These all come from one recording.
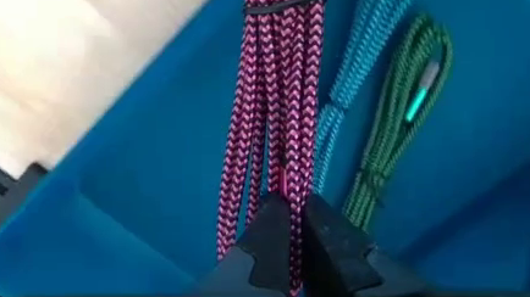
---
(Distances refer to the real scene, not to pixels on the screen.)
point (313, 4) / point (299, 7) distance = 3 mm
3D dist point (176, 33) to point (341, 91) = 80 mm
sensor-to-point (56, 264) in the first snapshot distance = 187 mm
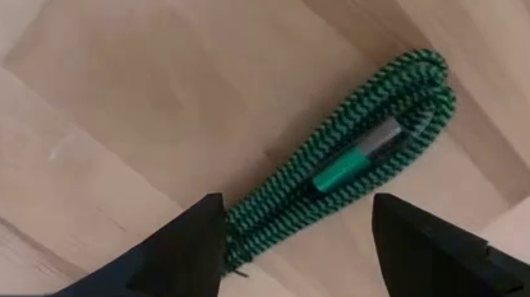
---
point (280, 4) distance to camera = 118 mm
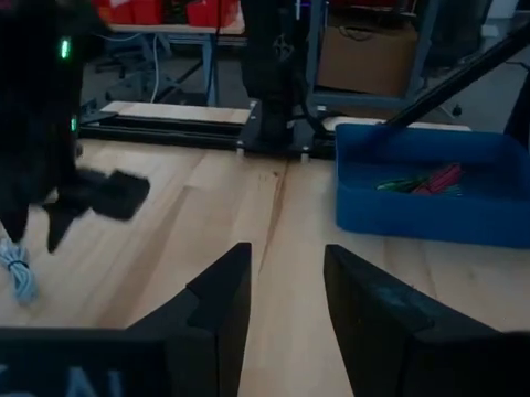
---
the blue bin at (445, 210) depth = 402 mm
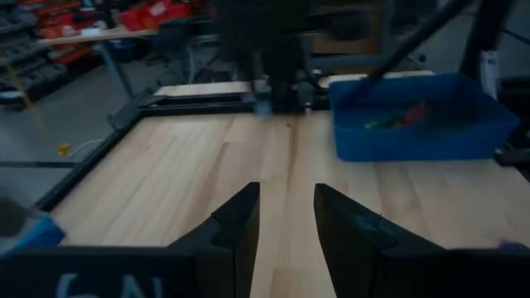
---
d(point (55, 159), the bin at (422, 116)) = 2645 mm
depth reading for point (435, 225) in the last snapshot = 332 mm
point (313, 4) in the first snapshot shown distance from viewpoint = 100 mm
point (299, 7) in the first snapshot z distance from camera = 100 mm
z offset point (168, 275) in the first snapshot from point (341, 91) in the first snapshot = 55 mm
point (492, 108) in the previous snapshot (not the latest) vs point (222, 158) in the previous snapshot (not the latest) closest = Point (222, 158) in the previous snapshot (not the latest)
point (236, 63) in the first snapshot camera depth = 188 mm
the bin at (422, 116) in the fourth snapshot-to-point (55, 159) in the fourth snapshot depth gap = 1685 mm
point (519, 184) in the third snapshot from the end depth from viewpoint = 147 mm
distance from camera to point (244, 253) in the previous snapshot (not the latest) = 98 mm
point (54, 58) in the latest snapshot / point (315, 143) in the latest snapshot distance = 4524 mm
